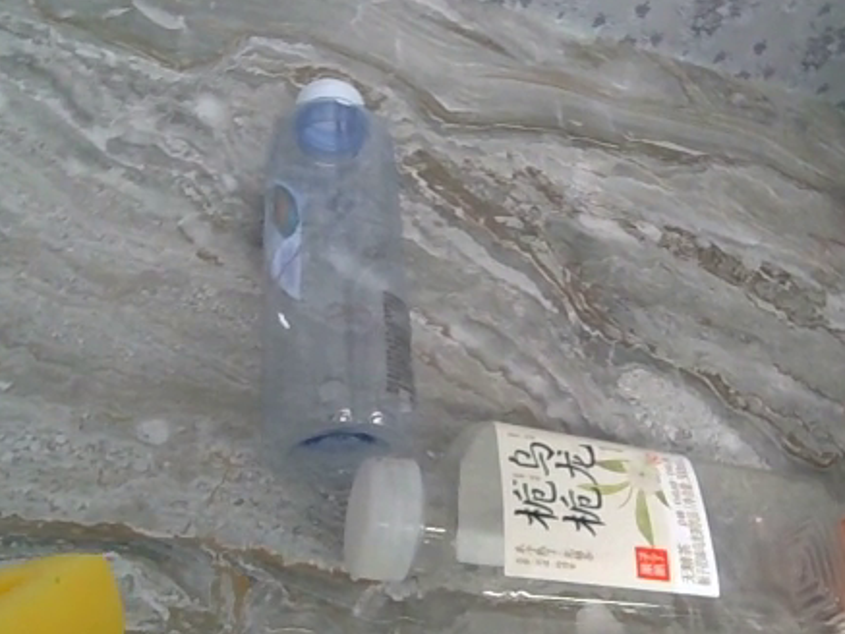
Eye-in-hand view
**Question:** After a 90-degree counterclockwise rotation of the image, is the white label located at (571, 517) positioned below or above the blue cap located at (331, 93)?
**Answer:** Above.

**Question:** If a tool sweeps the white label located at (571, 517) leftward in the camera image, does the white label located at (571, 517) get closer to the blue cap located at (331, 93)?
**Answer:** Yes.

